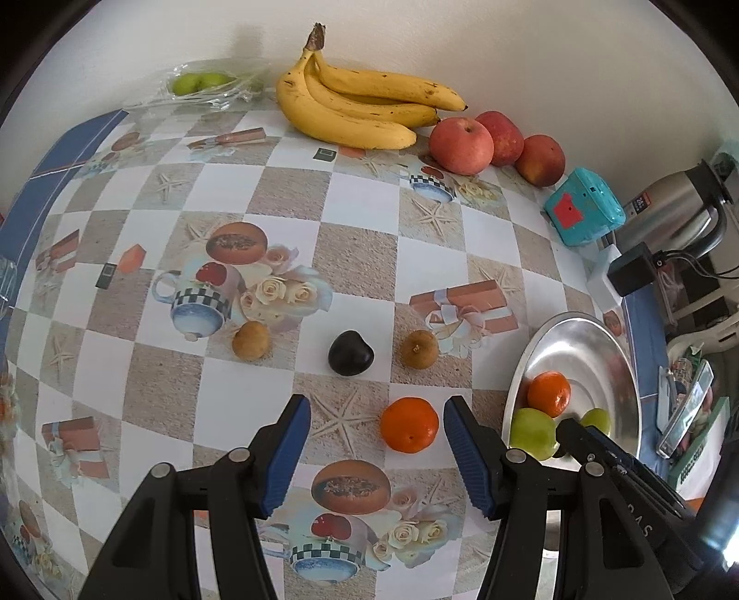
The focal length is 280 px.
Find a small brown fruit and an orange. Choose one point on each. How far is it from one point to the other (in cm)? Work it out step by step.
Small brown fruit: pixel (419, 349), depth ≈ 18.3 cm
Orange: pixel (409, 423), depth ≈ 16.0 cm
Offset in the image plane ≈ 4.4 cm
Depth offset = 18.3 - 16.0 = 2.3 cm
Distance = √(offset in the image plane² + depth offset²) = √(4.4² + 2.3²) = 5.0 cm
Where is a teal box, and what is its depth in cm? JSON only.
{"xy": [583, 209], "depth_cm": 24.7}
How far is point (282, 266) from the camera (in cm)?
20.3
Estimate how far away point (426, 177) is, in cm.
26.6
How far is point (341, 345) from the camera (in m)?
0.175
